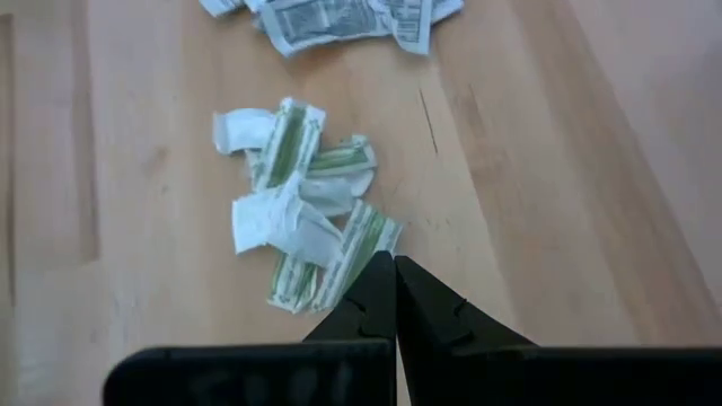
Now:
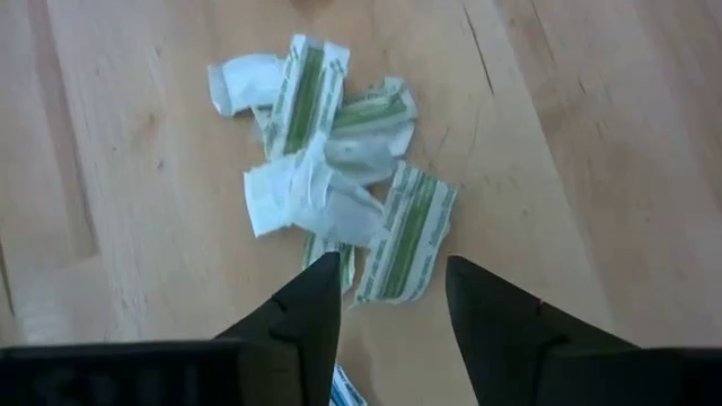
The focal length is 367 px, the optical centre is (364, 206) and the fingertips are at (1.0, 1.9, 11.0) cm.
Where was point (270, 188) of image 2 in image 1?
[252, 214]
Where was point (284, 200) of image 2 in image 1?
[263, 224]
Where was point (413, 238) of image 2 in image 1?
[363, 261]
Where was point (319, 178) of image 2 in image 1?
[292, 208]
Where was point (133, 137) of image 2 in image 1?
[145, 164]
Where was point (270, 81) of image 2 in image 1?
[262, 130]
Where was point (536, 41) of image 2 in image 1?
[472, 116]
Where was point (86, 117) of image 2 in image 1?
[107, 145]
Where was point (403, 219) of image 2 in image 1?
[357, 246]
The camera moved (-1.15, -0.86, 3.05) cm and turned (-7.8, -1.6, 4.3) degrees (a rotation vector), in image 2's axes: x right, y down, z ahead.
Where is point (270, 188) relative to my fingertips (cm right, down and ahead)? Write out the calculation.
Match in image 1: (252, 214)
Lens distortion: small
Corrected for the turn = (252, 214) rotated by (7.8, 1.6, -4.3) degrees = (262, 172)
Parallax in y = 172 - 188 = -16 px
Pixels from centre = 172 - 206 = -34 px
Depth = (focal length * move down - pixels from centre * move ahead) / parallax = (367 * (-0.86) - (-34) * 3.05) / (-16) = (-315.62 - (-103.7)) / (-16) = -211.92 / (-16) = 13.2 cm
Right of the camera = (x - centre x) * depth / focal length = (270 - 364) * 13.2 / 367 = -3.4 cm
Down from the camera = (y - centre y) * depth / focal length = (188 - 206) * 13.2 / 367 = -0.6 cm
From the fingertips = (right, down, depth) - fingertips = (-3.4, -0.6, 13.2) - (1.0, 1.9, 11.0) = (-4.4, -2.5, 2.2) cm
Is that point where the fingertips would close? no
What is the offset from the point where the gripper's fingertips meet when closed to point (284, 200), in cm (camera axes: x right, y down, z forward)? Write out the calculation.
Match in image 1: (263, 224)
Lens distortion: small
Corrected for the turn = (263, 224) rotated by (7.8, 1.6, -4.3) degrees = (274, 181)
Parallax in y = 181 - 200 = -19 px
Pixels from centre = 181 - 206 = -25 px
Depth = (focal length * move down - pixels from centre * move ahead) / parallax = (367 * (-0.86) - (-25) * 3.05) / (-19) = (-315.62 - (-76.25)) / (-19) = -239.37 / (-19) = 12.6 cm
Right of the camera = (x - centre x) * depth / focal length = (284 - 364) * 12.6 / 367 = -2.7 cm
Down from the camera = (y - centre y) * depth / focal length = (200 - 206) * 12.6 / 367 = -0.2 cm
From the fingertips = (right, down, depth) - fingertips = (-2.7, -0.2, 12.6) - (1.0, 1.9, 11.0) = (-3.7, -2.1, 1.6) cm
Is that point where the fingertips would close? no
